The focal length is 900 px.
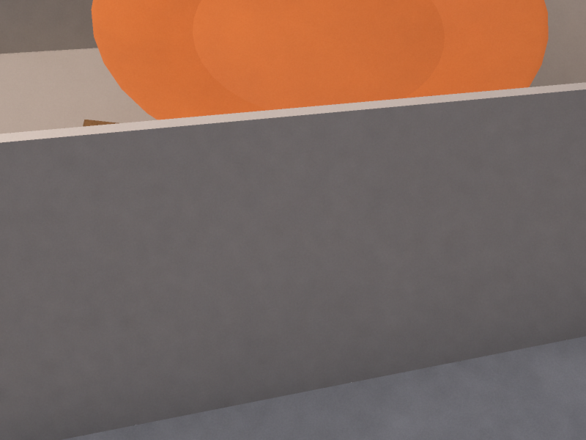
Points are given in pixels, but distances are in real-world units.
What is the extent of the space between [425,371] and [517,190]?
0.120 m

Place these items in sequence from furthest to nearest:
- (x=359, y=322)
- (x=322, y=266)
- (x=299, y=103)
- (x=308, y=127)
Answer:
(x=299, y=103), (x=359, y=322), (x=322, y=266), (x=308, y=127)

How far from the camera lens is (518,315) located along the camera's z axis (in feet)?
1.472

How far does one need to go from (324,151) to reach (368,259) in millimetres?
70

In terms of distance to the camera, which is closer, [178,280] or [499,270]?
[178,280]

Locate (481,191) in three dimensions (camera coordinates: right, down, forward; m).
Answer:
(0.077, -0.012, 0.370)

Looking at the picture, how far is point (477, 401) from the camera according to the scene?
1.459ft

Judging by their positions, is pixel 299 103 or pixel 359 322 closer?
pixel 359 322

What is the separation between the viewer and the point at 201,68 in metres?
0.452

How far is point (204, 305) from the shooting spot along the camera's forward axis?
364 millimetres

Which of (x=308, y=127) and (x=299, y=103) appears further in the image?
(x=299, y=103)

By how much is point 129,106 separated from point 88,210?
10.71 inches

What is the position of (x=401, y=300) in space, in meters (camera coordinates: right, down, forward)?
(0.049, 0.036, 0.406)

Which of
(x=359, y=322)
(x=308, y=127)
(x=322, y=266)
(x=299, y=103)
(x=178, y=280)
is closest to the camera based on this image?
(x=308, y=127)

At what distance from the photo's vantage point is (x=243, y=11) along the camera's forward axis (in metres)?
0.481

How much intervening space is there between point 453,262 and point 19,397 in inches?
7.58

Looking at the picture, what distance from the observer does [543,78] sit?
588 millimetres

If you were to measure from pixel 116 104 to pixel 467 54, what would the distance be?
0.753 ft

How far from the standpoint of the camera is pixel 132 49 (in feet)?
1.448

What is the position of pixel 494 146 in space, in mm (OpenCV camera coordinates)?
(79, -29, 353)

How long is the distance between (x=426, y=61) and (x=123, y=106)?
0.206 metres

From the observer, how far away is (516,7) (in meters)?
0.466

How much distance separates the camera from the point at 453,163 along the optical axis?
0.352 meters
